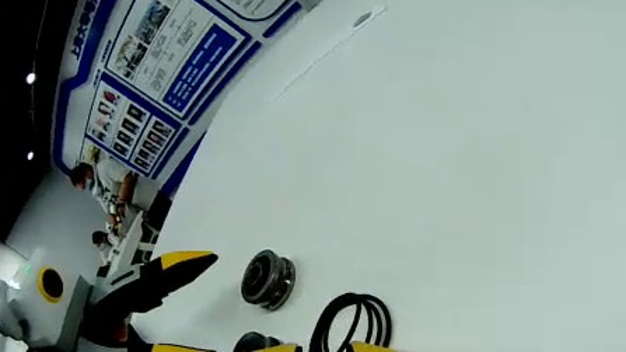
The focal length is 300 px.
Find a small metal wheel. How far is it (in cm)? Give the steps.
Position in the image: (269, 278)
Edges: (257, 304), (279, 256)
Apparent size = sqrt((279 - 257)^2 + (304 - 256)^2) = 53 px
True size ≈ 3.6 cm
Depth = focal length * true size / apparent size = 300 * 3.6 / 53 = 20.4 cm
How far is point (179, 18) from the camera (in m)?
1.803
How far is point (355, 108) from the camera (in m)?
0.269
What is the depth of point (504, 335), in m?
0.091
